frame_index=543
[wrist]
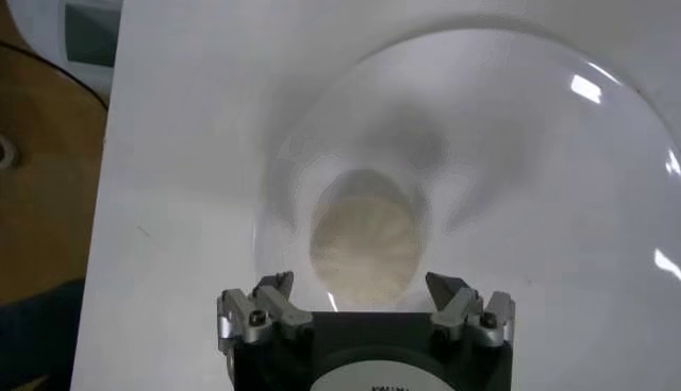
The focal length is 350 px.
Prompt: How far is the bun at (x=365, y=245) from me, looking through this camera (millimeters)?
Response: 241 millimetres

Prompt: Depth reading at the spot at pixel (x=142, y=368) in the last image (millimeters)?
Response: 288 millimetres

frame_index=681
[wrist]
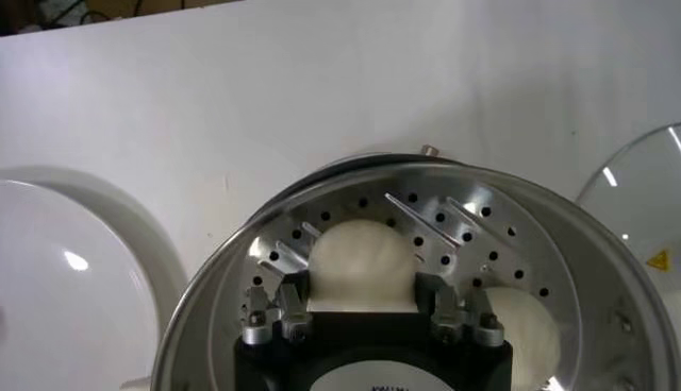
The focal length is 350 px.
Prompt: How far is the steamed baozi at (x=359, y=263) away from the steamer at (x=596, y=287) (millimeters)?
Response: 168 millimetres

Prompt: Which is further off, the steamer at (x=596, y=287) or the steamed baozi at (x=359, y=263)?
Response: the steamer

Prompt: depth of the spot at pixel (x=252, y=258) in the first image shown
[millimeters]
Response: 281 millimetres

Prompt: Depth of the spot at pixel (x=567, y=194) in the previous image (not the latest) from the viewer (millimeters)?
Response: 265 millimetres

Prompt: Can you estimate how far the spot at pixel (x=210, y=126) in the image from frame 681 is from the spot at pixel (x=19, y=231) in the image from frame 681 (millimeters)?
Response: 239 millimetres

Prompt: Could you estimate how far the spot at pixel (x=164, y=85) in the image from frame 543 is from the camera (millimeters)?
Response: 277 millimetres

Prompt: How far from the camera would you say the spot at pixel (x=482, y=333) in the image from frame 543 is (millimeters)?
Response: 122 millimetres

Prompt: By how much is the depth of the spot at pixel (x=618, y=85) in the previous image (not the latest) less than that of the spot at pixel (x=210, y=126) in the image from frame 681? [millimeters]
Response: 136 millimetres

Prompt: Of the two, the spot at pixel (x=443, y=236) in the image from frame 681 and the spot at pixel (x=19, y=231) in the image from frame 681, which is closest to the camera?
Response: the spot at pixel (x=443, y=236) in the image from frame 681

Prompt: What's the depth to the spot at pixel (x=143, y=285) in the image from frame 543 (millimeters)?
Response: 284 millimetres

